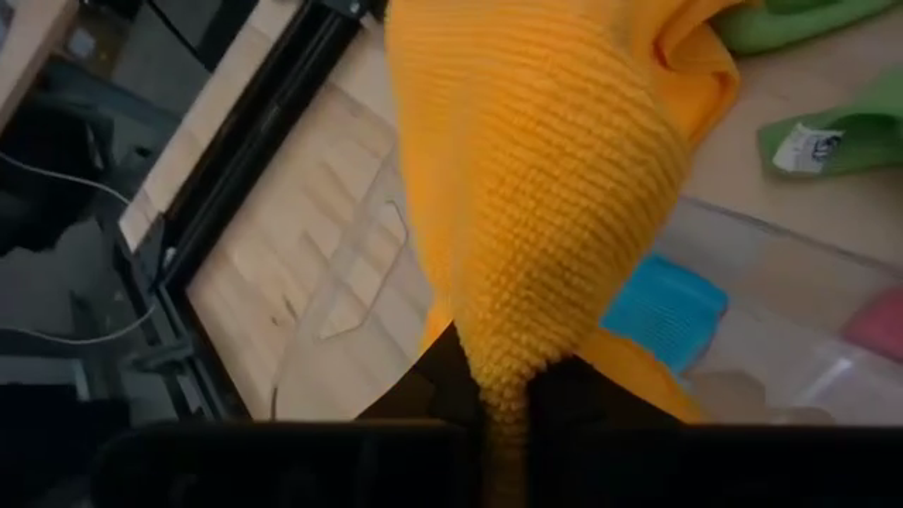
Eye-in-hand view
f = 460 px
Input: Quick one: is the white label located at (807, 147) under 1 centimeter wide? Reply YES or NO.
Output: NO
